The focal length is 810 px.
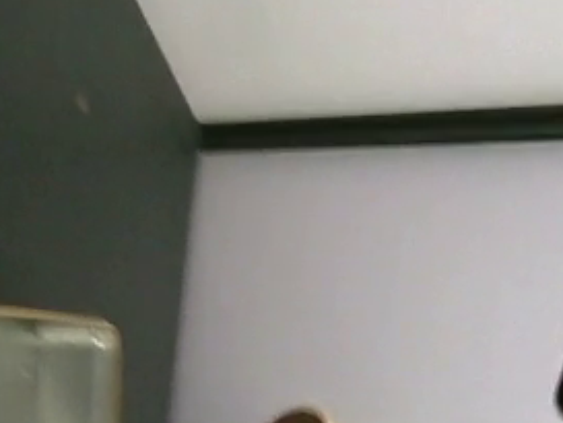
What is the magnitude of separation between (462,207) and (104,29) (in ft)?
1.461

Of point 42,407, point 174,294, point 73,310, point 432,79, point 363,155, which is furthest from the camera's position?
point 363,155

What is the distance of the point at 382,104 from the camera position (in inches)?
36.69

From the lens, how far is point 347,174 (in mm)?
947

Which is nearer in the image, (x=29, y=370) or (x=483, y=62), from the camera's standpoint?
(x=29, y=370)

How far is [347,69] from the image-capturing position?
872 mm

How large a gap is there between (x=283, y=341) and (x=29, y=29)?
47.0 cm

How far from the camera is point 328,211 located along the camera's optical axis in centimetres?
93.1

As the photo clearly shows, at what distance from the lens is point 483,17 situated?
0.790 metres

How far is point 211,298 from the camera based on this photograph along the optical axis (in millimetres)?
905

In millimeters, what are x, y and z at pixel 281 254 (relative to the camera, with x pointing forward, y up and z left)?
(917, -49, 2)

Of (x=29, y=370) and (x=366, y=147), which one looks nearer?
(x=29, y=370)

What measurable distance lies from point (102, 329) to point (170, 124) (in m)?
0.362

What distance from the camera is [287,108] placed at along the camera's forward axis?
3.111 feet

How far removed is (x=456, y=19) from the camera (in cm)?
79.4

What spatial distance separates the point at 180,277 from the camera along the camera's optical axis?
0.835m

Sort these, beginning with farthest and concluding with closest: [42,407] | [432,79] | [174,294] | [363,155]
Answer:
[363,155]
[432,79]
[174,294]
[42,407]

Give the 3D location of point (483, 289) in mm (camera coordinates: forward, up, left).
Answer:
(870, -83, -203)

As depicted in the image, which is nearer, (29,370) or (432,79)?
(29,370)

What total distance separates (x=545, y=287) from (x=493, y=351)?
0.272 ft

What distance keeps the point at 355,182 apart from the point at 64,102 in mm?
446

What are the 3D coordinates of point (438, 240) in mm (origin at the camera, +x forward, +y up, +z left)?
(899, -33, -162)

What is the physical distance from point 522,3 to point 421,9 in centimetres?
8.3
